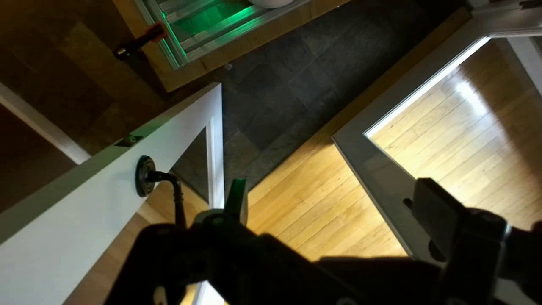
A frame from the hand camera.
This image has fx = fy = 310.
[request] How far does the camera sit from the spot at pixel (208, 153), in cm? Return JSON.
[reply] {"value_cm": 123.3}
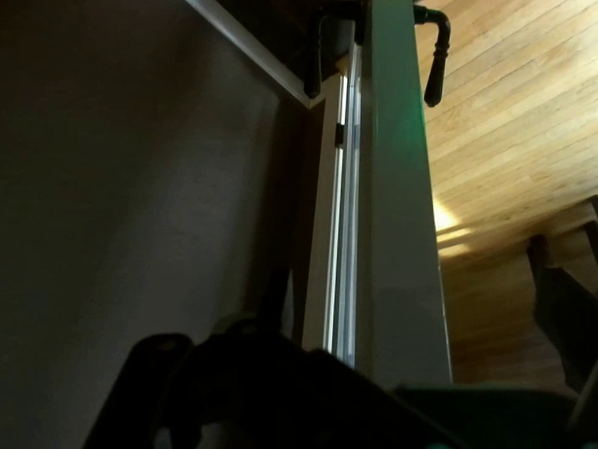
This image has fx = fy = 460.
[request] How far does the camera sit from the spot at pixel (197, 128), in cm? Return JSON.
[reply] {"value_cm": 117.0}
